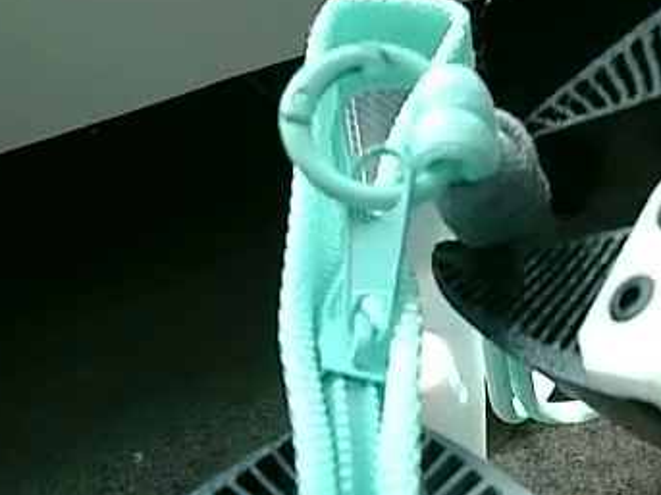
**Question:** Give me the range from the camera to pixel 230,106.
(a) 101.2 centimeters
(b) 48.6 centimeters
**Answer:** (b) 48.6 centimeters

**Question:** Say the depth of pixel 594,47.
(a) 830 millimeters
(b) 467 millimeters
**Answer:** (b) 467 millimeters

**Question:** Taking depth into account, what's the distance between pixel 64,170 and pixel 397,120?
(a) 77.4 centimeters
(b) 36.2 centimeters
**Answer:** (b) 36.2 centimeters

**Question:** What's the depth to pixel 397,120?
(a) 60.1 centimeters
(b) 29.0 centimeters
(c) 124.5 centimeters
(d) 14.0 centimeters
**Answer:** (d) 14.0 centimeters

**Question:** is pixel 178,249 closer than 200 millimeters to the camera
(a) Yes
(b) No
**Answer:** (b) No

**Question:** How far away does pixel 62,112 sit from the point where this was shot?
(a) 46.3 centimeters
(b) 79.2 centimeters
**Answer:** (a) 46.3 centimeters

